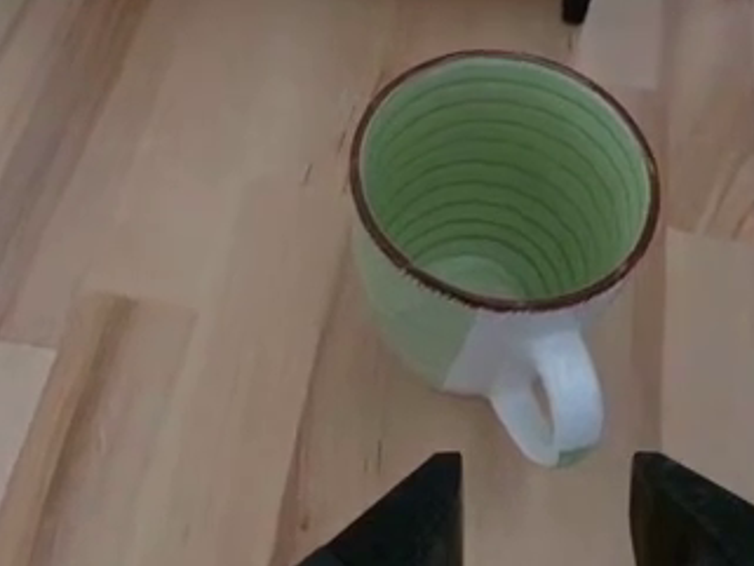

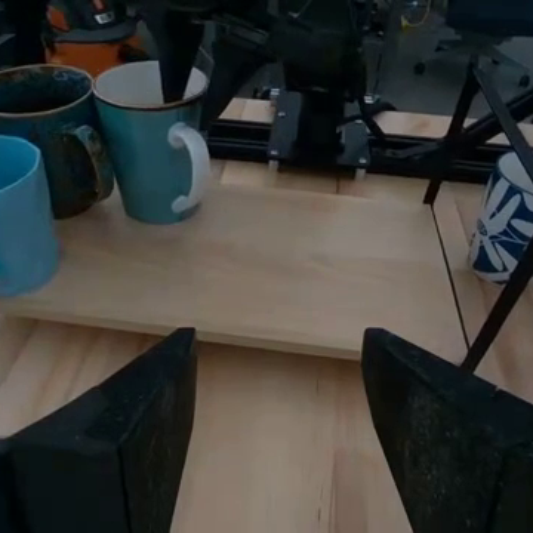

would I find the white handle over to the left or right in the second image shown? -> Left
